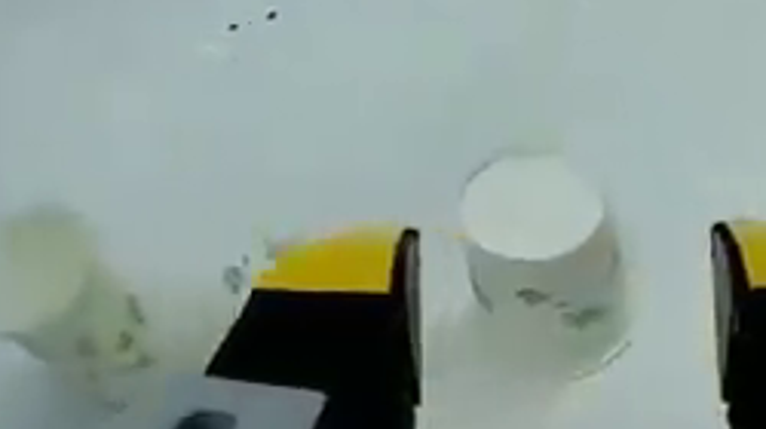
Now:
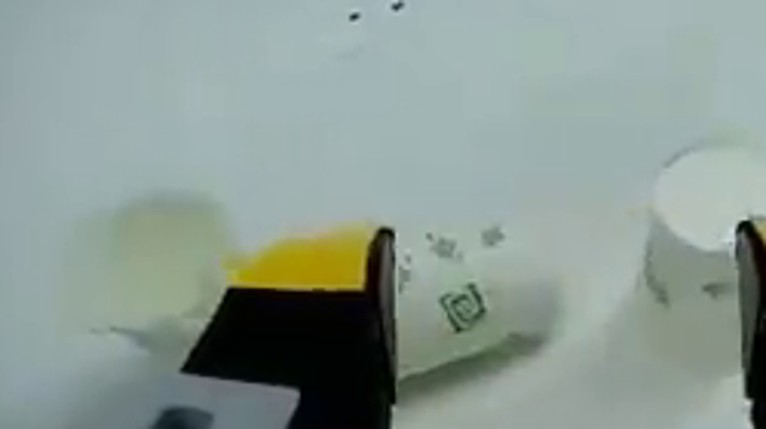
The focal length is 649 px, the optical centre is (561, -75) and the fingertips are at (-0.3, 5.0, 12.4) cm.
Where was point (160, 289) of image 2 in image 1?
[39, 298]
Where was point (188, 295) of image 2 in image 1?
[60, 304]
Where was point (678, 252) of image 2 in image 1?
[488, 260]
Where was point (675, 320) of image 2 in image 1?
[499, 324]
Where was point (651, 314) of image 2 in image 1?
[479, 318]
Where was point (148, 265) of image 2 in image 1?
[30, 274]
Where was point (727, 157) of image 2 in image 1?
[537, 165]
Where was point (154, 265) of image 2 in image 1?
[35, 274]
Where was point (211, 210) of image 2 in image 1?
[75, 222]
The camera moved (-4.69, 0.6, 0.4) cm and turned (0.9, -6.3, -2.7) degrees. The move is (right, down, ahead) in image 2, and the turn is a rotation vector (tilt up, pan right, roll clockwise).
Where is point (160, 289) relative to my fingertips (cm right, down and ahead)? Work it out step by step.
Match in image 1: (39, 298)
Lens distortion: too large to triangulate
Depth ≈ 17.2 cm
Right of the camera ≈ -14.4 cm
Down from the camera ≈ 13.1 cm
From the fingertips = (right, down, depth) - fingertips = (-14.4, 13.1, 17.2) - (-0.3, 5.0, 12.4) = (-14.1, 8.1, 4.8) cm
Between the fingers? no
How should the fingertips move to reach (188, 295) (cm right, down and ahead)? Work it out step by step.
Match in image 1: (60, 304)
Lens distortion: too large to triangulate
Depth ≈ 17.2 cm
Right of the camera ≈ -13.1 cm
Down from the camera ≈ 13.0 cm
From the fingertips = (right, down, depth) - fingertips = (-13.1, 13.0, 17.2) - (-0.3, 5.0, 12.4) = (-12.8, 8.0, 4.8) cm
Between the fingers? no
